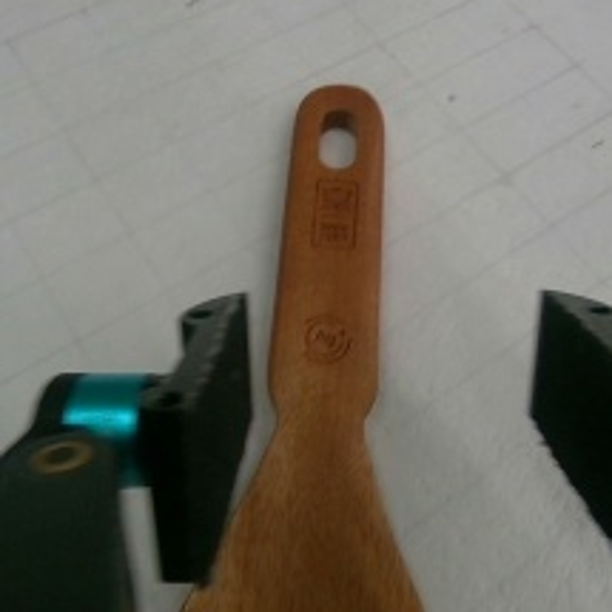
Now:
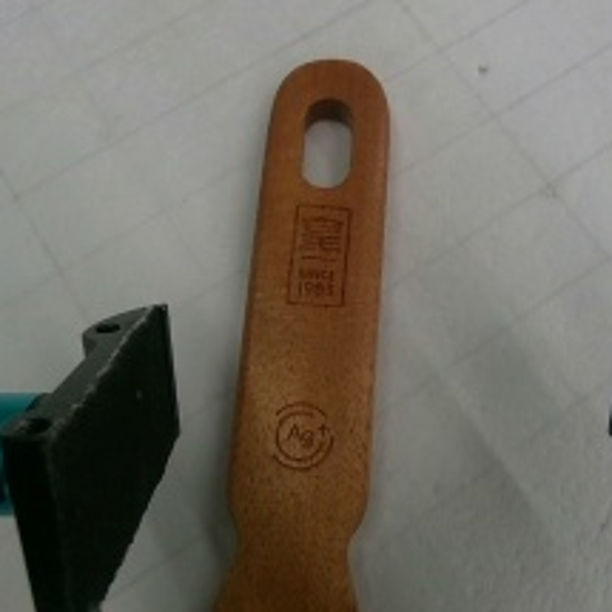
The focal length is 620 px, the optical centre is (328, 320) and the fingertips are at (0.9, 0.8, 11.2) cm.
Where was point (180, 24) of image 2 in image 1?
[223, 63]
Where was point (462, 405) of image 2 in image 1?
[446, 329]
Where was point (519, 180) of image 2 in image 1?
[482, 172]
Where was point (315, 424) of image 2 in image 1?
[336, 330]
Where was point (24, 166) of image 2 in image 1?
[102, 157]
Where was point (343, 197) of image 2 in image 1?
[351, 175]
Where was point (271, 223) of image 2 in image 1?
[298, 192]
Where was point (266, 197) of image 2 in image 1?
[294, 174]
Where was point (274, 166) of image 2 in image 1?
[299, 154]
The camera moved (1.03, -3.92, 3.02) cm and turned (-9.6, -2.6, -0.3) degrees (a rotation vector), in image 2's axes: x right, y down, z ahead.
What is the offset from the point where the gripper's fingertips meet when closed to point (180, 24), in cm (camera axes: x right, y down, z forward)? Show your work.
In image 1: (223, 63)
Lens distortion: small
Corrected for the turn = (223, 63) rotated by (9.6, 2.6, 0.3) degrees = (245, -67)
Parallax in y = -67 − 24 = -91 px
Pixels from centre = -67 − 320 = -387 px
Depth = (focal length × move down − pixels from centre × move ahead) / parallax = (620 × (-3.92) − (-387) × 3.02) / (-91) = (-2430.4 − (-1168.74)) / (-91) = -1261.66 / (-91) = 13.9 cm
Right of the camera = (x − centre x) × depth / focal length = (180 − 328) × 13.9 / 620 = -3.3 cm
Down from the camera = (y − centre y) × depth / focal length = (24 − 320) × 13.9 / 620 = -6.6 cm
Offset = (right, down, depth) − fingertips = (-3.3, -6.6, 13.9) − (0.9, 0.8, 11.2) = (-4.2, -7.4, 2.7) cm
Between the fingers? no
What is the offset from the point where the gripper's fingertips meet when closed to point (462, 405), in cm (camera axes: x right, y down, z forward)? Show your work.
In image 1: (446, 329)
Lens distortion: small
Corrected for the turn = (446, 329) rotated by (9.6, 2.6, 0.3) degrees = (477, 225)
Parallax in y = 225 − 405 = -180 px
Pixels from centre = 225 − 320 = -95 px
Depth = (focal length × move down − pixels from centre × move ahead) / parallax = (620 × (-3.92) − (-95) × 3.02) / (-180) = (-2430.4 − (-286.9)) / (-180) = -2143.5 / (-180) = 11.9 cm
Right of the camera = (x − centre x) × depth / focal length = (462 − 328) × 11.9 / 620 = 2.6 cm
Down from the camera = (y − centre y) × depth / focal length = (405 − 320) × 11.9 / 620 = 1.6 cm
Offset = (right, down, depth) − fingertips = (2.6, 1.6, 11.9) − (0.9, 0.8, 11.2) = (1.7, 0.8, 0.7) cm
Between the fingers? yes
